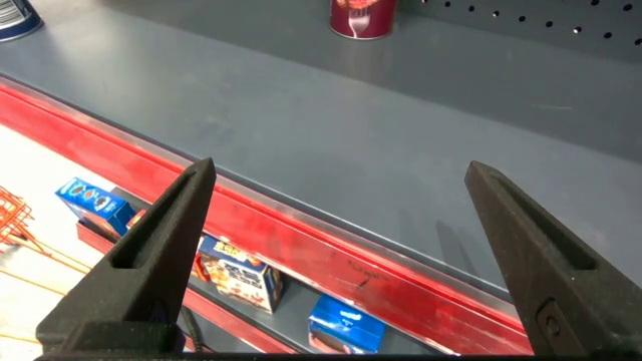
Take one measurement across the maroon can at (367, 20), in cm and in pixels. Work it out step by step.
Physical span ≈ 6.0 cm
Edges: (329, 20), (392, 20)
Span in the image = 392 - 329 = 63 px
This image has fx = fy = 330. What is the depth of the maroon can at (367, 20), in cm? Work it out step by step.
Distance = focal length * physical span / span in the image = 330 * 6.0 / 63 = 31.4 cm
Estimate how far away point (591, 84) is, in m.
0.271
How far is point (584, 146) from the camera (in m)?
0.226
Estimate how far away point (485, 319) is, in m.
0.156
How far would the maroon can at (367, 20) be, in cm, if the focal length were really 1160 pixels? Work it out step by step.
Distance = focal length * physical span / span in the image = 1160 * 6.0 / 63 = 110.5 cm
